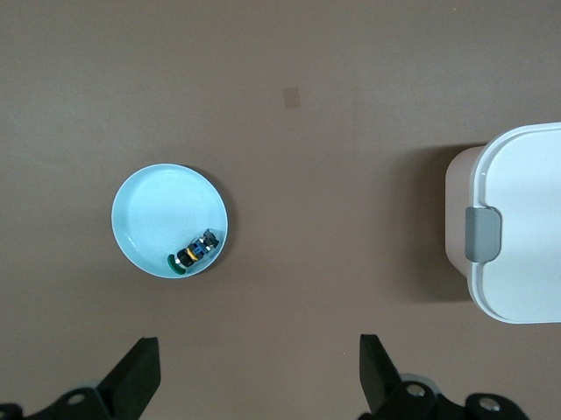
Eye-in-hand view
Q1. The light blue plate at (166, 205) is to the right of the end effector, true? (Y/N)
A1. N

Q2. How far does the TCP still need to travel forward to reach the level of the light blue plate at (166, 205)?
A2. Close to 38.6 cm.

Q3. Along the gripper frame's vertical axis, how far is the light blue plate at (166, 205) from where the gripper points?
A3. Move the gripper 4.2 cm up.

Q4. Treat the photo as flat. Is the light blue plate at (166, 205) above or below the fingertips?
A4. In the photo, the light blue plate at (166, 205) is above the fingertips.

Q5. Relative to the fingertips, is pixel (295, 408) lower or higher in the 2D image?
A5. Pixel (295, 408) is lower in the 2D image.

